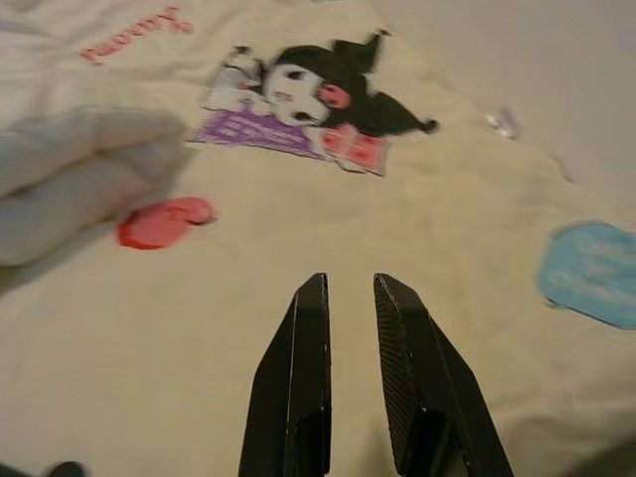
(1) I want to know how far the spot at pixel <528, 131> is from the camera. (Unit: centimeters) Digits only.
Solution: 43.4
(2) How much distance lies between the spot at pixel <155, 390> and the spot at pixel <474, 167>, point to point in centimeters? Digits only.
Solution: 33.3
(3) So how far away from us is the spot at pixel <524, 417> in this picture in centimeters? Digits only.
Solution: 22.2
